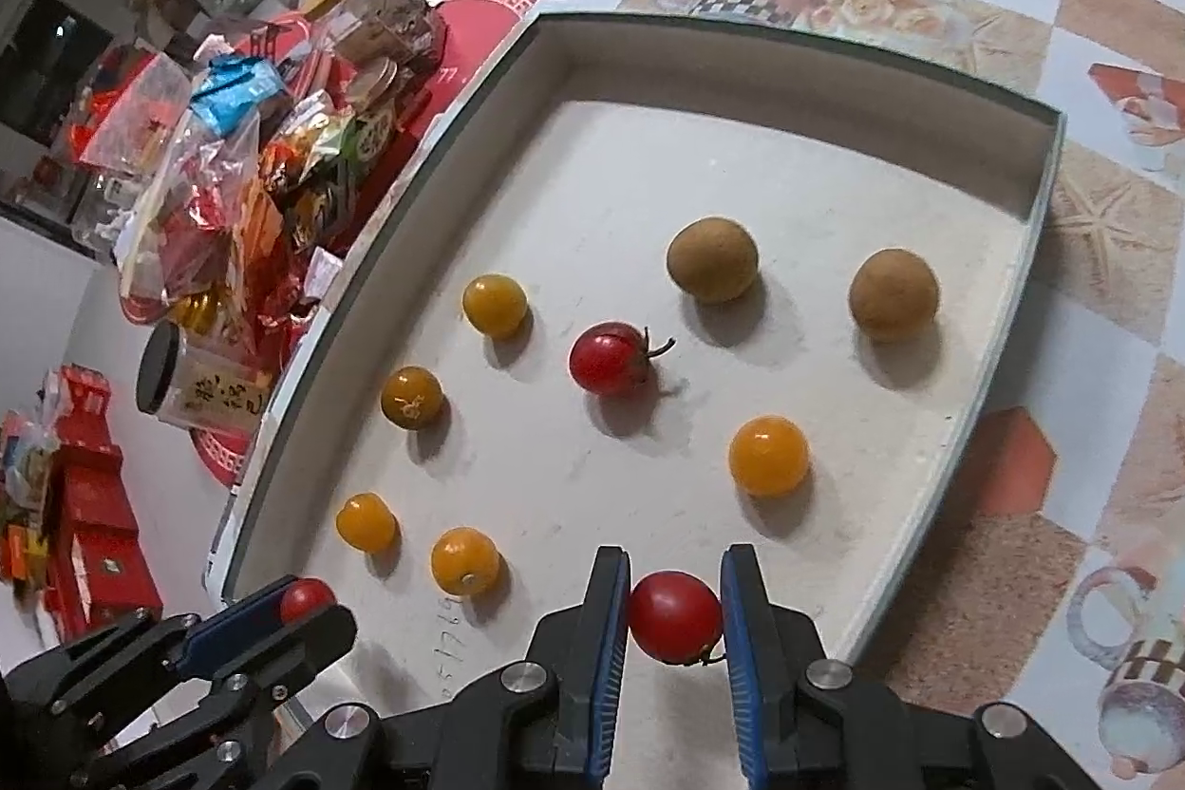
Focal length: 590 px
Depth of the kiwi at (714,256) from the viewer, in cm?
It's roughly 15.9 cm from the lens.

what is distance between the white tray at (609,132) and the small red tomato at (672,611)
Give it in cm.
approx 18.4 cm

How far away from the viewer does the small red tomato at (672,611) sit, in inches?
Around 4.4 in.

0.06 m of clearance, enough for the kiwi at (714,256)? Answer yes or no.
Yes.

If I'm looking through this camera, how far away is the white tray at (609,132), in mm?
213 mm.

